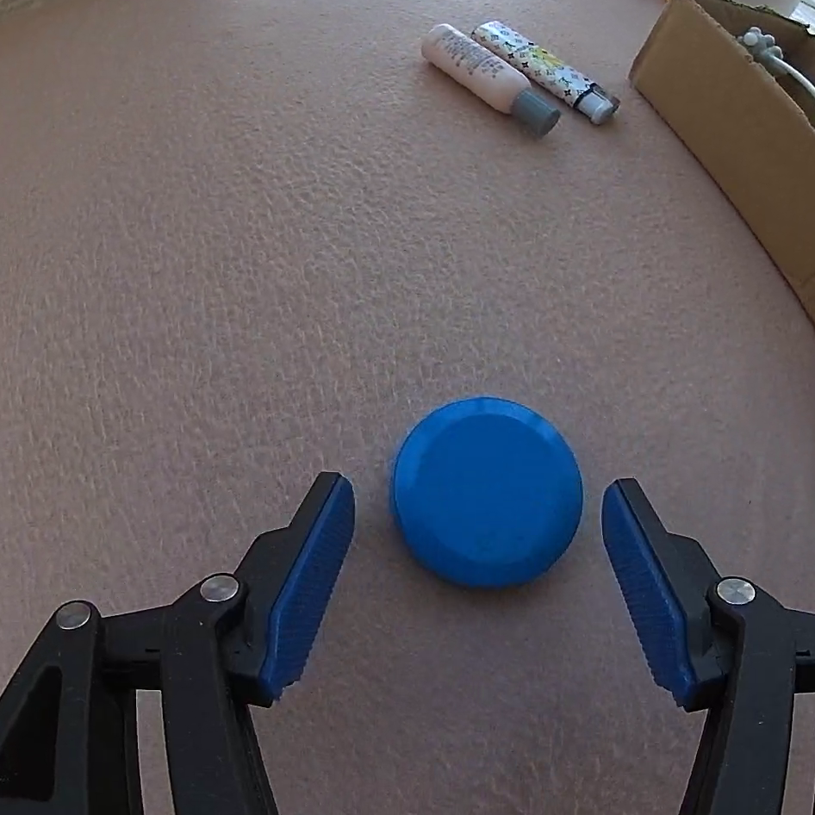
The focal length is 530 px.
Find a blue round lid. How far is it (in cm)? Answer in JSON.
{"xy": [487, 481], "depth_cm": 12.9}
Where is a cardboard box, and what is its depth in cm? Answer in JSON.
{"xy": [745, 123], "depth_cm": 20.7}
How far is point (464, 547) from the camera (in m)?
0.120
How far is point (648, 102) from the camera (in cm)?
26.0
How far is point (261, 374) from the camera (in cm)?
14.0
